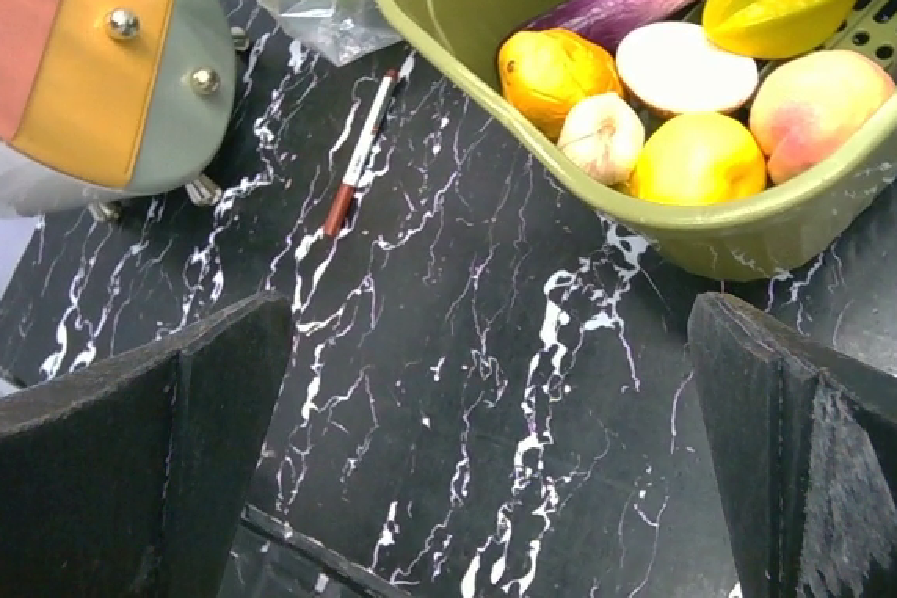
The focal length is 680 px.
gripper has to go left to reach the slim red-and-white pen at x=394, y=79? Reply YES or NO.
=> YES
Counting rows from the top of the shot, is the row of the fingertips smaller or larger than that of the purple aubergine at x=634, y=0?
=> The row number is larger for the fingertips.
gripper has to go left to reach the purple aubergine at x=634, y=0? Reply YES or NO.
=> NO
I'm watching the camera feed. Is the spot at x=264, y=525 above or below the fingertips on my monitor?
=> In the picture, the spot at x=264, y=525 is below the fingertips.
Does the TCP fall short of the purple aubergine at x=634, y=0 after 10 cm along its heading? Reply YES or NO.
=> YES
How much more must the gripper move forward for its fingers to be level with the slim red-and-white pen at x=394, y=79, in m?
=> I'd say 0.359 m.
